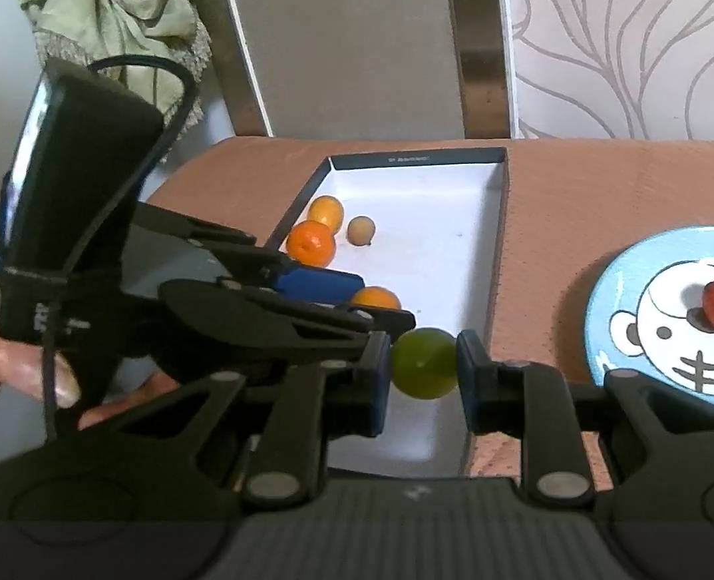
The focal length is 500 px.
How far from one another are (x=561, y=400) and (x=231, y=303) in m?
0.114

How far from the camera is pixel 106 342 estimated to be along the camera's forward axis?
0.134 m

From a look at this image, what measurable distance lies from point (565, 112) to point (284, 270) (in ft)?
1.565

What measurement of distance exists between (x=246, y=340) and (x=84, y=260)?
52 millimetres

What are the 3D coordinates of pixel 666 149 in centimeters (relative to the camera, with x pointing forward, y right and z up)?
(41.7, 31.3, 13.7)

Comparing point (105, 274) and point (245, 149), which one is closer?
point (105, 274)

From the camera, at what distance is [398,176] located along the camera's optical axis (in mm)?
448

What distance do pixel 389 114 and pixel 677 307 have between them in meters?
0.424

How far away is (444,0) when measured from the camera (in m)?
0.462

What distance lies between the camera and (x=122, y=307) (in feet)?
0.429

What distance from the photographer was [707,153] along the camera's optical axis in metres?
0.400

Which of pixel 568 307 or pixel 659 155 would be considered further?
pixel 659 155

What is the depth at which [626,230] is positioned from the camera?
1.151 ft

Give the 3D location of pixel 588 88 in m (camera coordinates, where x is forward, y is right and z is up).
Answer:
(0.522, 0.282, 0.243)

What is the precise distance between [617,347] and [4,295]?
297 mm

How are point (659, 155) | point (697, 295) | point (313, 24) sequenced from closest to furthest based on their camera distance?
point (697, 295)
point (659, 155)
point (313, 24)

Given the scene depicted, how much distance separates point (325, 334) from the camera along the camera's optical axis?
0.175 meters

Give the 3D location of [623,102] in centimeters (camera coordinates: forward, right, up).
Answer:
(51.6, 32.8, 22.7)

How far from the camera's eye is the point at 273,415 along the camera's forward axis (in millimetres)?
80

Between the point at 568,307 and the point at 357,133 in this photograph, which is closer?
the point at 568,307

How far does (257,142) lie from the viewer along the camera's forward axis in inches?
25.01

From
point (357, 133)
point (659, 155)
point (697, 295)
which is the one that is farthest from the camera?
point (357, 133)

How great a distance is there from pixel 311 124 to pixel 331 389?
591mm
